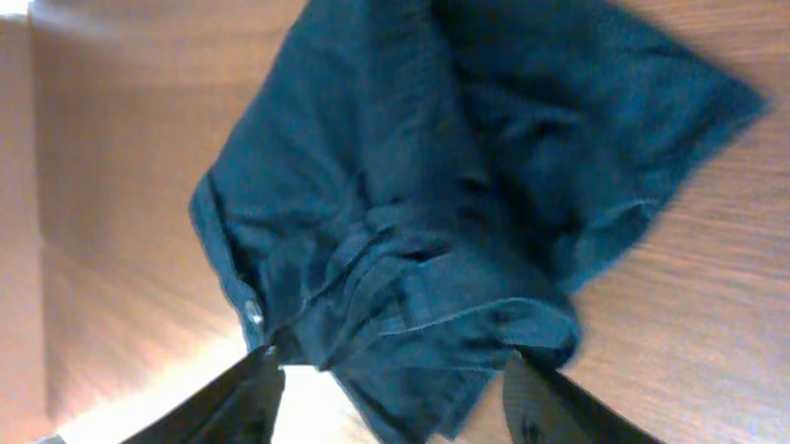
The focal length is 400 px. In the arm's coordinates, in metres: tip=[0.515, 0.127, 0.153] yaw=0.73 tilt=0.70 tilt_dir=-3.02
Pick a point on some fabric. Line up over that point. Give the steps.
Fabric: at (473, 136)
Where the gripper would land: (527, 286)
Gap right in the picture ~ -0.037 m
Gap up in the picture ~ 0.075 m
Picture right, in the arm's axes = (cos(yaw), sin(yaw)) = (cos(0.73), sin(0.73)) = (0.745, 0.667)
Picture up, in the arm's axes = (-sin(yaw), cos(yaw)) = (-0.667, 0.745)
Move = gap right * picture right + gap up * picture up = -0.037 * (0.745, 0.667) + 0.075 * (-0.667, 0.745) = (-0.078, 0.031) m
Target = tip + move = (0.515, 0.127) + (-0.078, 0.031) = (0.437, 0.158) m
Distance to move = sqrt((-0.078)**2 + 0.031**2) = 0.084 m
Already lined up (within 0.02 m)? 0.084 >= 0.02, so no
